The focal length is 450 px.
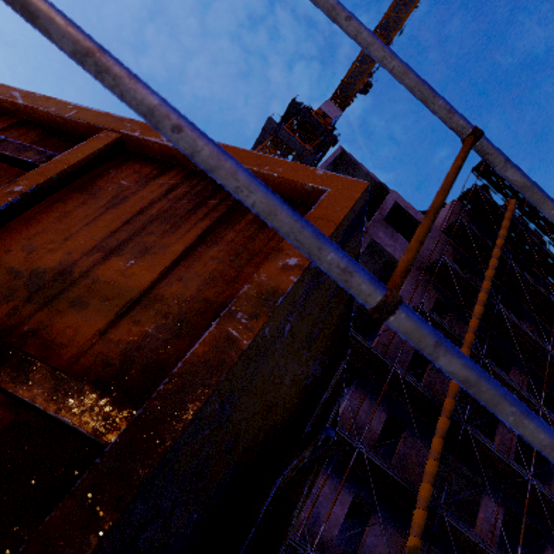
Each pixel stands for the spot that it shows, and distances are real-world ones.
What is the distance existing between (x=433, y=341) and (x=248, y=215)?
41.6 inches

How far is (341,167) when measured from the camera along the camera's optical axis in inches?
1110

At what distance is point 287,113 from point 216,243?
46.8 meters

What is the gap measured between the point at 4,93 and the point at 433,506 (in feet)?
59.7

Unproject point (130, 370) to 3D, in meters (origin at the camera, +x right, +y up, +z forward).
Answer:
(-0.34, -0.22, 1.07)

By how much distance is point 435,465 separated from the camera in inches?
628

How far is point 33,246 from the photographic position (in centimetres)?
142

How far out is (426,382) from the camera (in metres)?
21.2

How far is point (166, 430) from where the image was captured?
0.88 meters

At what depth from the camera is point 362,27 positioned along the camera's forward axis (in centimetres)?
85

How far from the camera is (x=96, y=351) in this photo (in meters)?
1.12

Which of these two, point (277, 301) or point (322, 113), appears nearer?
point (277, 301)

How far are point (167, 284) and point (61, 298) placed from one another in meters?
0.28

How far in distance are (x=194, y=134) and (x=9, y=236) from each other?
1.18 meters

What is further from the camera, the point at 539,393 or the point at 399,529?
the point at 539,393

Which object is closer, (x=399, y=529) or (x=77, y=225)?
(x=77, y=225)

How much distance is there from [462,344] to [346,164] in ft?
42.4

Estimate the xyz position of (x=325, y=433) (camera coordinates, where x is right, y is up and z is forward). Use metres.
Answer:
(0.20, -0.63, 1.76)

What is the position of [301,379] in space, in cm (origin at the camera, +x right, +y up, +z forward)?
(9, -36, 154)

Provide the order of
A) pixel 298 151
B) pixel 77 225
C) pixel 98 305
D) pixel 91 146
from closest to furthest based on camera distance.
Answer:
pixel 98 305
pixel 77 225
pixel 91 146
pixel 298 151

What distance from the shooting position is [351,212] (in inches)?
56.2

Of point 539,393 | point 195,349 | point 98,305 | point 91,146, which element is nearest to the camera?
point 195,349

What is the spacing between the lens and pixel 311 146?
143 feet
